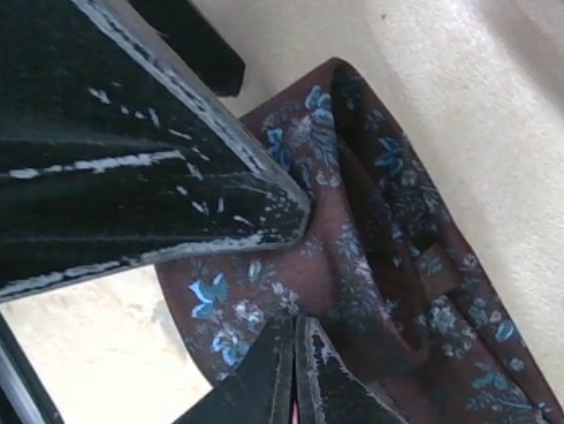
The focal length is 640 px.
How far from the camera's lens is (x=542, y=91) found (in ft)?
0.574

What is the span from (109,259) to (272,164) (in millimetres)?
38

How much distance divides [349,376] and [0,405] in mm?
218

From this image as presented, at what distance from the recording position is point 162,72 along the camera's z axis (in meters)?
0.111

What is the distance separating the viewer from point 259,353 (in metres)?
0.119

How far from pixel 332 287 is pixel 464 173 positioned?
6.5 cm

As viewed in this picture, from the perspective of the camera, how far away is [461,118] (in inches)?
7.26

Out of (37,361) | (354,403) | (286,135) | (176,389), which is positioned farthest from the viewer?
(37,361)

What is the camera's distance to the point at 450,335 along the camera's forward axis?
6.89 inches

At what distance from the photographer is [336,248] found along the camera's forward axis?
0.471 feet

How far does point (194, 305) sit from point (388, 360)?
5.0 centimetres

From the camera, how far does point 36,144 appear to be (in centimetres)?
11.2

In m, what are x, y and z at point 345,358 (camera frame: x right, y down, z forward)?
(0.015, 0.035, 0.149)

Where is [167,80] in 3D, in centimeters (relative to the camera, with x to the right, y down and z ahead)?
(-2.0, -2.3, 11.3)

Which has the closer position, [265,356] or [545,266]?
[265,356]

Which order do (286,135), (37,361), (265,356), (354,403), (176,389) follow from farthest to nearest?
(37,361), (176,389), (286,135), (265,356), (354,403)

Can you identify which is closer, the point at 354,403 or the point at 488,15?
the point at 354,403

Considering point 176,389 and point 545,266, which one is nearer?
point 545,266

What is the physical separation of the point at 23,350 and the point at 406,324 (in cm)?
18.2

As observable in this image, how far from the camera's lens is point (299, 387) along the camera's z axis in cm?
10.6

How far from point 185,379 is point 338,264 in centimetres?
11.0

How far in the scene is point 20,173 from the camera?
0.364 feet

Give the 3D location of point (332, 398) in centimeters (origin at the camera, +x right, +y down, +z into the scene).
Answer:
(0.8, 2.8, 9.5)
